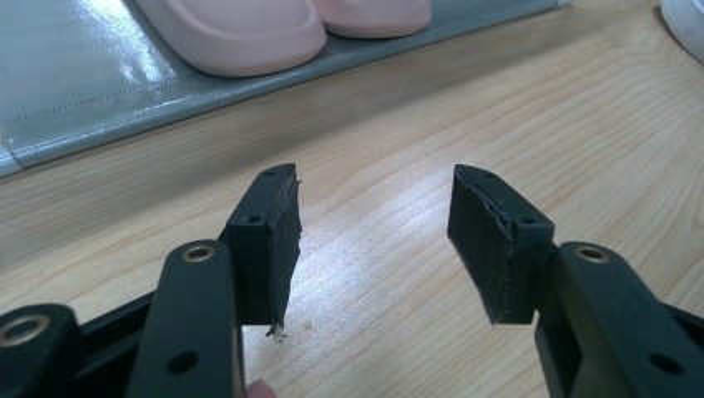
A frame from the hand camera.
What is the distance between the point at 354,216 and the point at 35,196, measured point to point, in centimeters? Somewhere around 13.6 cm.
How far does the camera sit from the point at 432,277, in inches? The camera is 6.4 in from the point at 432,277.
